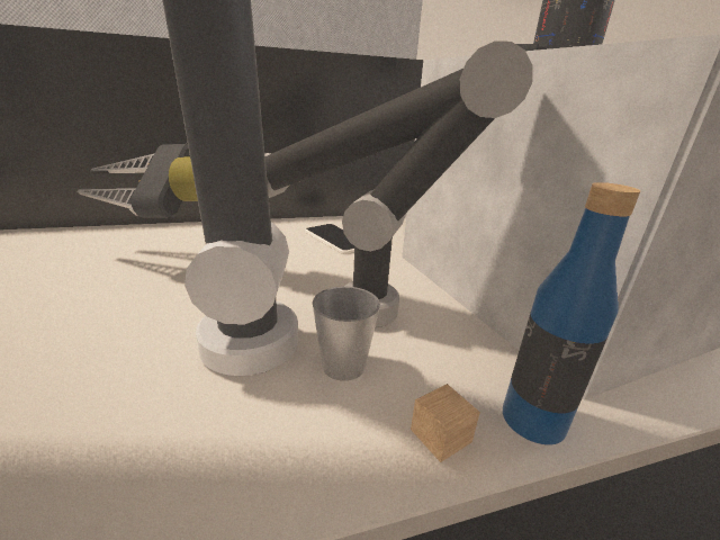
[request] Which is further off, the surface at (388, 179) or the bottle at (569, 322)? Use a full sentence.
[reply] Of the surface at (388, 179) and the bottle at (569, 322), the one sitting further away is the surface at (388, 179).
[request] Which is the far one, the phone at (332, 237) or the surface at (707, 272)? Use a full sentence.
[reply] From the camera's viewpoint, the farther of the phone at (332, 237) and the surface at (707, 272) is the phone at (332, 237).
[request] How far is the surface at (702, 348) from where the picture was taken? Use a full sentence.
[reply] The camera depth at the surface at (702, 348) is 468 mm.
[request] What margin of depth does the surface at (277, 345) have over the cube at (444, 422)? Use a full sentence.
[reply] The difference in camera distance, the surface at (277, 345) minus the cube at (444, 422), is 93 mm.
